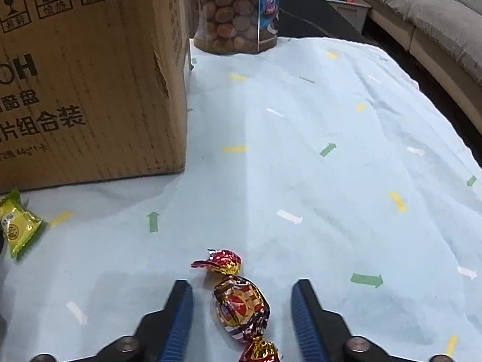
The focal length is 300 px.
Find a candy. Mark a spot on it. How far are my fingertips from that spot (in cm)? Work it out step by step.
Where the fingertips would meet: at (244, 289), depth ≈ 12.9 cm
Candy: at (241, 305), depth ≈ 11.0 cm
Forward = object depth − fingertip depth = 11.0 − 12.9 = -1.9 cm
Right of the fingertips ≈ -0.1 cm
Down from the fingertips ≈ 0.1 cm
Distance = √(forward² + right² + down²) = √((-1.9)² + (-0.1)² + 0.1²) = 1.9 cm
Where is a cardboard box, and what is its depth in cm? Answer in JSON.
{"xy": [44, 66], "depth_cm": 10.5}
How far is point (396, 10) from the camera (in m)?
0.925
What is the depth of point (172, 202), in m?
0.164
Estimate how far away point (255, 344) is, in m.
0.109
